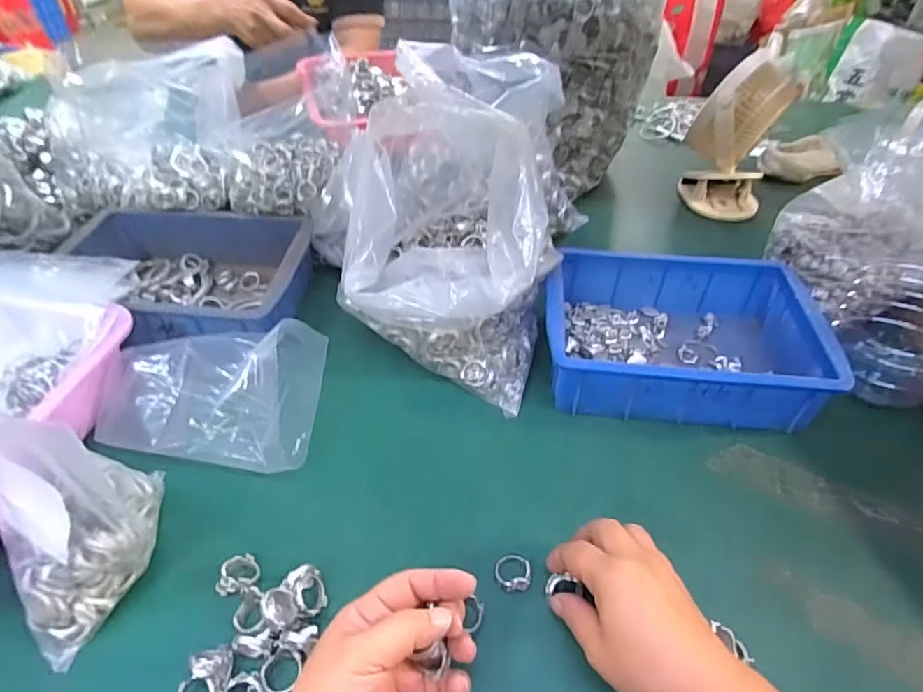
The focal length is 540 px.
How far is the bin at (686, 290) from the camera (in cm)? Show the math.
Edges: (546, 336), (848, 360)
Real span: about 29.3 cm
Span in the image = sqrt((848 - 546)^2 + (360 - 336)^2) = 303 px
Depth = focal length * real span / span in the image = 540 * 29.3 / 303 = 52.2 cm
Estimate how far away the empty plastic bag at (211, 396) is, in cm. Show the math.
Edges: (102, 393), (321, 393)
Real span: about 18.7 cm
Span in the image = 321 - 102 = 219 px
Depth = focal length * real span / span in the image = 540 * 18.7 / 219 = 46.1 cm
